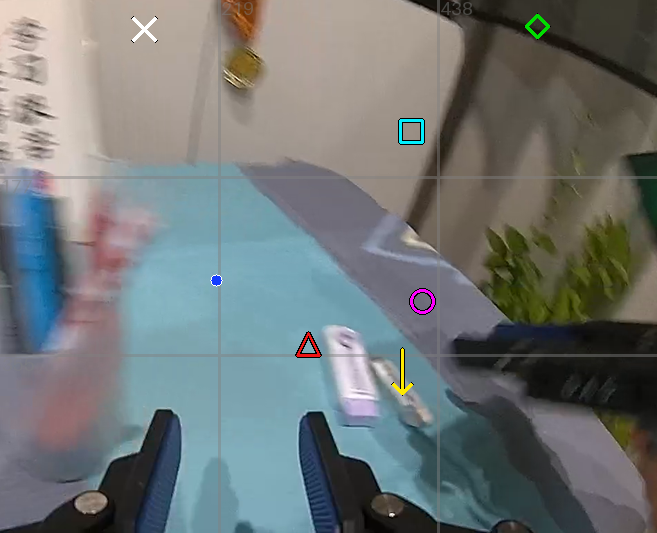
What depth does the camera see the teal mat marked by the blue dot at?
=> ~12.7 in
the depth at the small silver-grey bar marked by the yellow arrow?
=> ~10.7 in
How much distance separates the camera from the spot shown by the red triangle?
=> ~11.6 in
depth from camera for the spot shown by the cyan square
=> ~34.9 in
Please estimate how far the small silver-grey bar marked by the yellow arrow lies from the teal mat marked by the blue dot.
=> ~6.5 in
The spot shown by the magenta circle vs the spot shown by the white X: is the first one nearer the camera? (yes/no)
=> yes
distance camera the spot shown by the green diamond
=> ~27.9 in
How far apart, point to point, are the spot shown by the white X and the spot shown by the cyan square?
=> ~22.7 in
